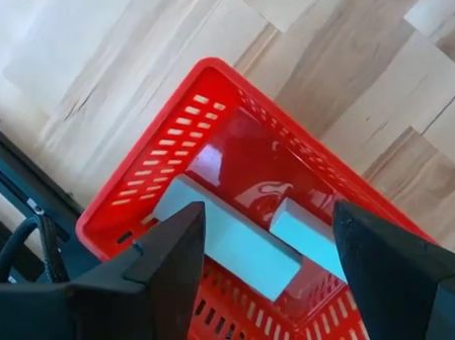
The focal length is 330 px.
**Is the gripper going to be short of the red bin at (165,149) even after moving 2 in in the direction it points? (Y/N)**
Y

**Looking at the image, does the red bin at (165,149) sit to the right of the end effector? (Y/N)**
N

